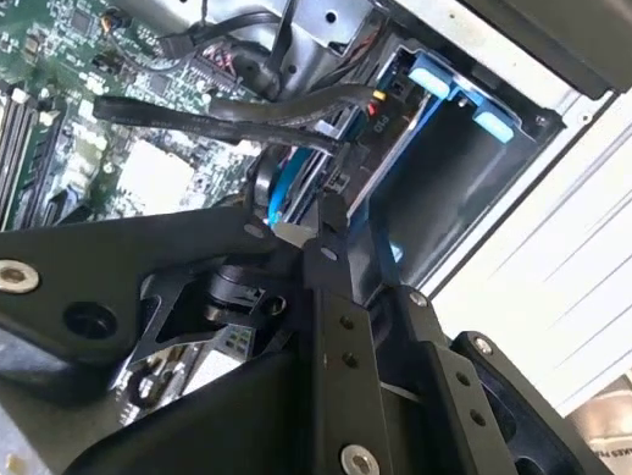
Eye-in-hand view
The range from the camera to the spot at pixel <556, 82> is 0.17 meters.
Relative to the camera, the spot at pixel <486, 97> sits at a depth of 0.19 meters.
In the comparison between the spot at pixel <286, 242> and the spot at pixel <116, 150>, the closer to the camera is the spot at pixel <286, 242>.
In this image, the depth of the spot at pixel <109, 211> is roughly 0.38 meters.
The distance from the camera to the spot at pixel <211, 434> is 0.07 meters.
